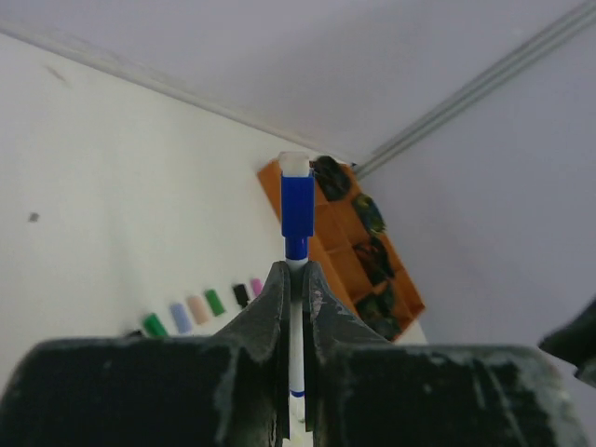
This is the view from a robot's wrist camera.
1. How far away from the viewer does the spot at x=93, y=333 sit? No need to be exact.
Roughly 31 cm
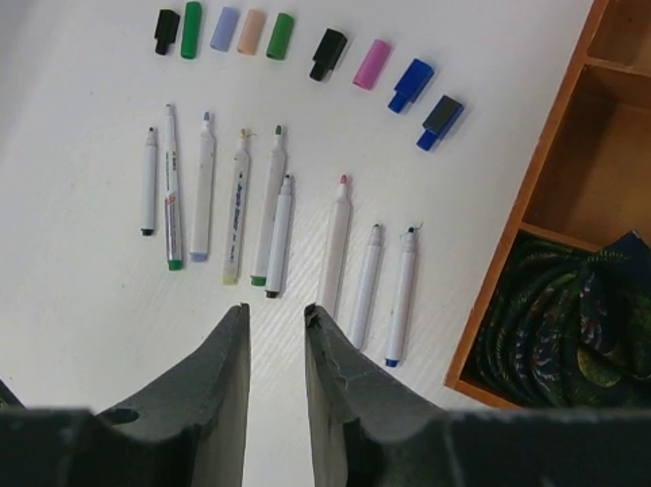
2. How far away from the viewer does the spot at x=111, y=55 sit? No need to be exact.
Roughly 43 cm
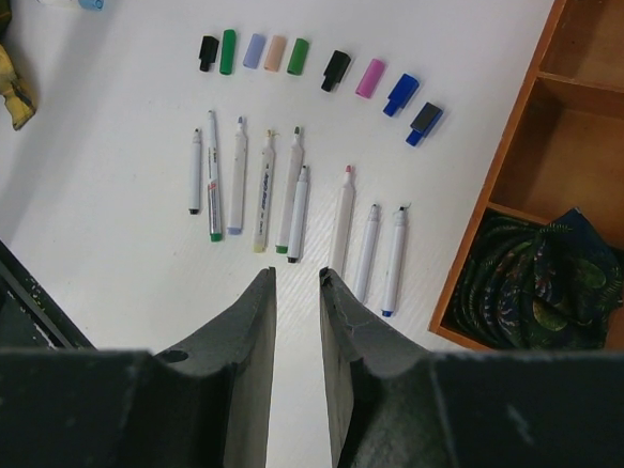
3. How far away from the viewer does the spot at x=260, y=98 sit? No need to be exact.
Roughly 39 cm
